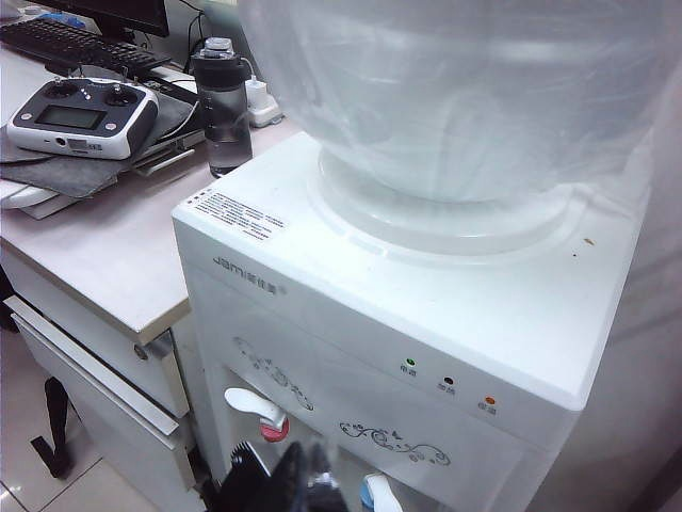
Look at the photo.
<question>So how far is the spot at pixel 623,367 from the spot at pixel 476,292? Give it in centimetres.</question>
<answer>Approximately 37.1 cm</answer>
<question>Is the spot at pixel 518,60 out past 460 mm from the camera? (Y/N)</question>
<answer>N</answer>
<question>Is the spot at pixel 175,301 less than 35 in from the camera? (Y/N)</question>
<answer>Y</answer>
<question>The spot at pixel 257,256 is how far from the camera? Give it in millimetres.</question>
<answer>Approximately 322 mm</answer>
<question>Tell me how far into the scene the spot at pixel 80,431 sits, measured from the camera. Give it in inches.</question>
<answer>Approximately 48.6 in</answer>
